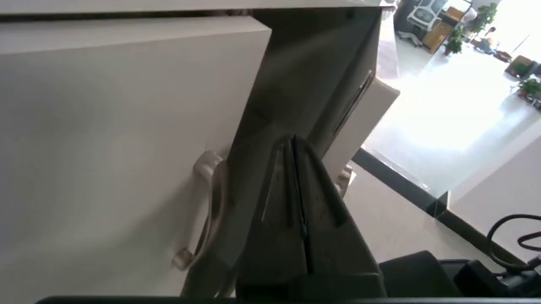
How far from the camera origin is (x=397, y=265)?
30.5 centimetres

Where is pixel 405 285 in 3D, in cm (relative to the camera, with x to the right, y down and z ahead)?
(14.2, 13.6, 28.8)

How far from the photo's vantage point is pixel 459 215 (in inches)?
53.59

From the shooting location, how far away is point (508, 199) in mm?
1255

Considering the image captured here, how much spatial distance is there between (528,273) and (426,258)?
112 millimetres

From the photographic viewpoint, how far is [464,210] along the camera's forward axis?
1.345 meters

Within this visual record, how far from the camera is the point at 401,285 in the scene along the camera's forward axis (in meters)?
0.288

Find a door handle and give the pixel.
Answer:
(217,208)

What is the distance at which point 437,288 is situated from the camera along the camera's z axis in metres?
0.282

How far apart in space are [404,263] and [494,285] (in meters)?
0.101

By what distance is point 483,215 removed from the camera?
130.3 centimetres

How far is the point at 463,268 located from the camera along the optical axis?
334 mm

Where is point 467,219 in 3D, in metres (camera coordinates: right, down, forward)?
(0.969, 0.307, 1.345)
